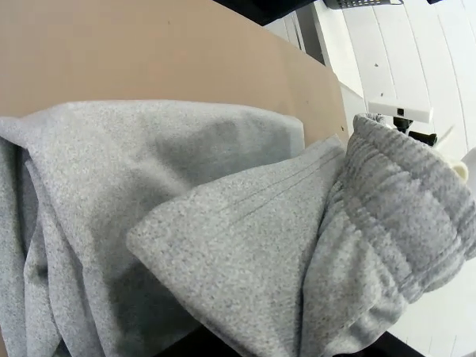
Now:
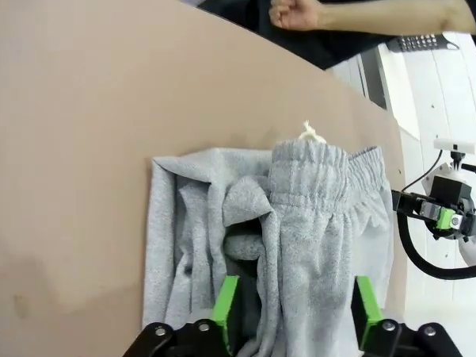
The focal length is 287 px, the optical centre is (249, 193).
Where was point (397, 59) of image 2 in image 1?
[336, 16]
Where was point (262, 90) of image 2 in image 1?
[148, 28]
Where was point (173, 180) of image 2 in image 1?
[11, 147]
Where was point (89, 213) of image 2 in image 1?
out of view
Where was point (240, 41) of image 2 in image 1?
out of view
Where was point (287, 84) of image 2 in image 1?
[186, 23]
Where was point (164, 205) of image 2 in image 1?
[0, 182]
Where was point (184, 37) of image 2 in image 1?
out of view
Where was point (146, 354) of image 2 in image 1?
on the gripper
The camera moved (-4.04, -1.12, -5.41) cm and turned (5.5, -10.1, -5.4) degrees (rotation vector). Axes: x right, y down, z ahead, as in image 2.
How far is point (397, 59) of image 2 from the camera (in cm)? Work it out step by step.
Match in image 1: (336, 16)
Lens distortion: too large to triangulate
Estimated depth ≈ 90.7 cm
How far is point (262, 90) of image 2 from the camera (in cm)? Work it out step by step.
Match in image 1: (148, 28)
Lens distortion: too large to triangulate
Estimated depth ≈ 24.4 cm
